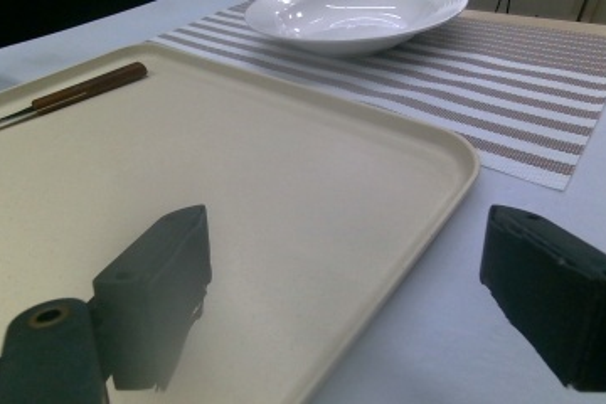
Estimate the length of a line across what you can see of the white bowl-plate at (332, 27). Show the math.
Physical span ≈ 15.3 cm
Opposite edges: (251, 27), (431, 27)
Span in pixels = 431 − 251 = 180 px
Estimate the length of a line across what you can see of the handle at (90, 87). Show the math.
Physical span ≈ 9.6 cm
Opposite edges: (35, 108), (145, 67)
Span in pixels = √((145 − 35)² + (108 − 67)²) = 117 px
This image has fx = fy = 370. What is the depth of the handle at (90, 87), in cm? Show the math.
Distance from the camera = focal length × physical span / span in pixels = 370 × 9.6 / 117 = 30.4 cm
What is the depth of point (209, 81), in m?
0.319
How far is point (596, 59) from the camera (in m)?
0.287
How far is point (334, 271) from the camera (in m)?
0.160
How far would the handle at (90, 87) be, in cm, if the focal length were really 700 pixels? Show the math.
Distance from the camera = focal length × physical span / span in pixels = 700 × 9.6 / 117 = 57.4 cm
